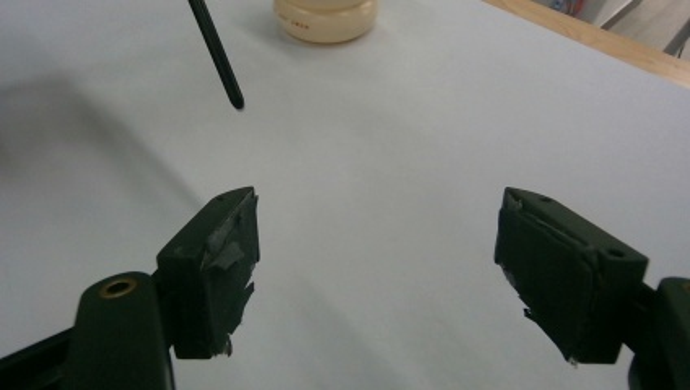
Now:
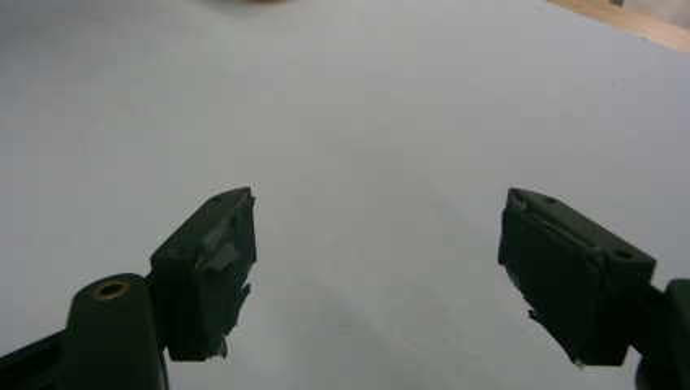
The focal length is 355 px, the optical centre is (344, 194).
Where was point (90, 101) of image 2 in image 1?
[156, 138]
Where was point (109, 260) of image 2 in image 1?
hidden
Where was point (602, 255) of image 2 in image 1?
on the gripper
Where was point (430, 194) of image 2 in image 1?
[488, 266]
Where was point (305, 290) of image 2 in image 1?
[356, 362]
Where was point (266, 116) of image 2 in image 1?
[323, 166]
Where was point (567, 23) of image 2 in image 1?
[636, 85]
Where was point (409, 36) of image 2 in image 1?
[469, 90]
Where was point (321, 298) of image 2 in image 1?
[372, 374]
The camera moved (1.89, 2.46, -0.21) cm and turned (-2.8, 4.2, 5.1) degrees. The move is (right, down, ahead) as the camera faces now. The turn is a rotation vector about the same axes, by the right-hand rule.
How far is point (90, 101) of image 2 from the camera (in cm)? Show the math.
Same point in image 1: (156, 138)
Lens distortion: small
Without the rotation = (156, 138) rotated by (2.8, -4.2, -5.1) degrees = (114, 136)
Shift in y = 136 - 101 = 35 px
Pixels from centre = 136 - 194 = -58 px
Depth = (focal length * move down - pixels from centre * move ahead) / shift = (355 * 2.46 - (-58) * (-0.21)) / 35 = (873.3 - 12.18) / 35 = 861.12 / 35 = 24.6 cm
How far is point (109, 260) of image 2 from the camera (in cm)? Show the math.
Same point in image 1: hidden, so can't triangulate
Depth by eye: about 17.7 cm
